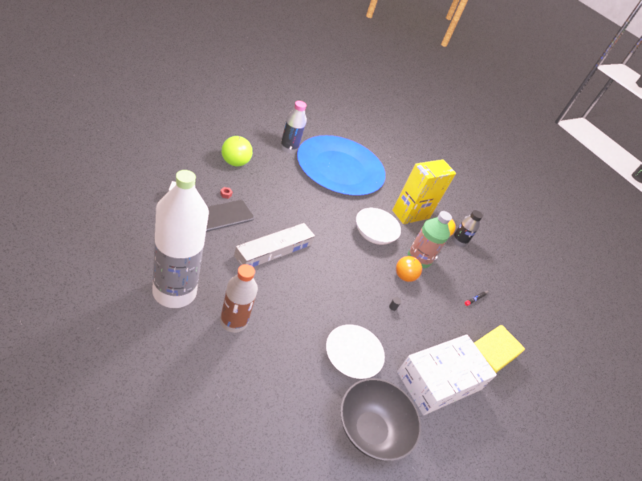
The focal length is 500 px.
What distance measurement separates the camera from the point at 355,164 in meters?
1.502

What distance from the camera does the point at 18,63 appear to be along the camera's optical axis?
1.410m

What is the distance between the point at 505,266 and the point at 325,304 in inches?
22.10

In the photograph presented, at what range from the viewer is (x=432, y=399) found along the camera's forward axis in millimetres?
955

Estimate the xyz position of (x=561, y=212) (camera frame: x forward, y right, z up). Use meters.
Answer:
(1.632, 0.785, 0.090)

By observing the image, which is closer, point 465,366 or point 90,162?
point 465,366

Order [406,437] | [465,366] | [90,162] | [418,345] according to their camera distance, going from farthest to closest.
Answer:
[90,162] > [418,345] > [465,366] > [406,437]

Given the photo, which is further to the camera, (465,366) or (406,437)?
(465,366)

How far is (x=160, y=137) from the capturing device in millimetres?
1355

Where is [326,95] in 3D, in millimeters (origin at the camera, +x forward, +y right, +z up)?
(1746, 18, 507)

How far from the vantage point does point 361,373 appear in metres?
1.004

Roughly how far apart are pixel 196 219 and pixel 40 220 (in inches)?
17.36

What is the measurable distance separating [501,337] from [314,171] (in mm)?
664

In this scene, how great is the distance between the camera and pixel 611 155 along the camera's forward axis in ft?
6.607

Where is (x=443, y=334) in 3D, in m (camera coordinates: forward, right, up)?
(1.144, 0.280, -0.216)

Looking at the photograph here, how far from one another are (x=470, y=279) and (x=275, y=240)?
1.714 feet

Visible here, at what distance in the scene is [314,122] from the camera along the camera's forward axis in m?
1.610

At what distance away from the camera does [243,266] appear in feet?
3.001

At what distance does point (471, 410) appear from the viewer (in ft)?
3.367

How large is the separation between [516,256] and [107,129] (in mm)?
1172

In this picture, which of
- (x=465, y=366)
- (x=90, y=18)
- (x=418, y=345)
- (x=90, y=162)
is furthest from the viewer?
(x=90, y=18)

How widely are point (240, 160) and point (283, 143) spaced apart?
18.1 cm
